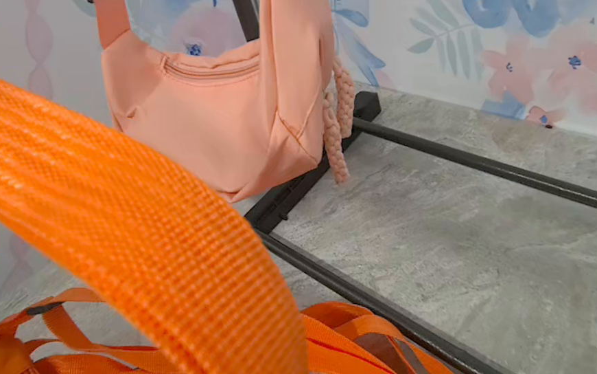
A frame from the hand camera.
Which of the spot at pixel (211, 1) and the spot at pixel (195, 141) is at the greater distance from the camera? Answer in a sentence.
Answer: The spot at pixel (211, 1) is the more distant one.
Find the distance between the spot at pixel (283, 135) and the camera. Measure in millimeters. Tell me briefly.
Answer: Depth: 327 mm.
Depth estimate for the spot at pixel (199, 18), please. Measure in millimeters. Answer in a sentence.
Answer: It's about 696 mm away.
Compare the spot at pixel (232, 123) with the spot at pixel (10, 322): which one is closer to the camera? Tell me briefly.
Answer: The spot at pixel (10, 322), I think.
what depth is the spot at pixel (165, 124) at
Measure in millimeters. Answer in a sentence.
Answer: The depth is 444 mm.
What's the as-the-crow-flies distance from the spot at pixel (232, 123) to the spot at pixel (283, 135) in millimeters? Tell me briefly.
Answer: Straight line: 104 mm.
